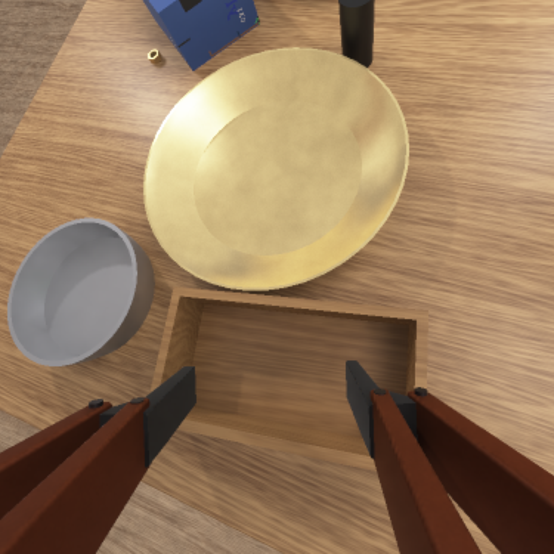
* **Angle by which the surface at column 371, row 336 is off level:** 0 deg
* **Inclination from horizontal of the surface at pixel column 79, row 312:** 0 deg
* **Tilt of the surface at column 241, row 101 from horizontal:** 34 deg
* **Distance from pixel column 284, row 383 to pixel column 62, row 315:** 21 cm
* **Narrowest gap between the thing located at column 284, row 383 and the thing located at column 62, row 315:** 4 cm
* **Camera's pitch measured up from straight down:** 21 deg
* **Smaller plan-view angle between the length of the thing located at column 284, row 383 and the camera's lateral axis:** 8 deg
